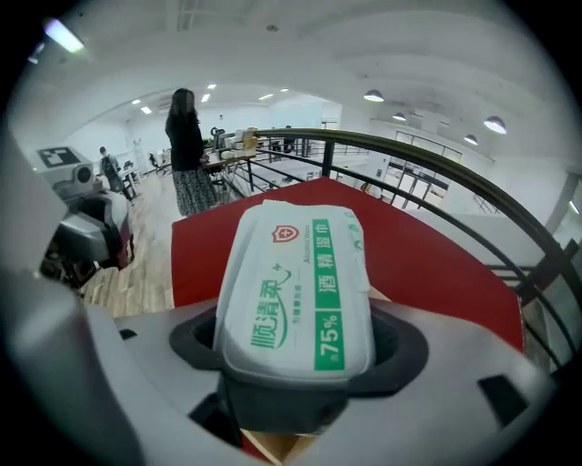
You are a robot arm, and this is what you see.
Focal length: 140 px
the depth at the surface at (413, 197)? 22.6 inches.
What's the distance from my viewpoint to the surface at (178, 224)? 16.0 inches.
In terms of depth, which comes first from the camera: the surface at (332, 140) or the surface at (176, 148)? The surface at (332, 140).
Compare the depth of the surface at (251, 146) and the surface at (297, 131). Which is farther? The surface at (251, 146).
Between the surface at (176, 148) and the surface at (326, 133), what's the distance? 59.2 inches.
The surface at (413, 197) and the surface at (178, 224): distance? 42.2 inches.
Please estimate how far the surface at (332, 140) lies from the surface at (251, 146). 42.3 inches.
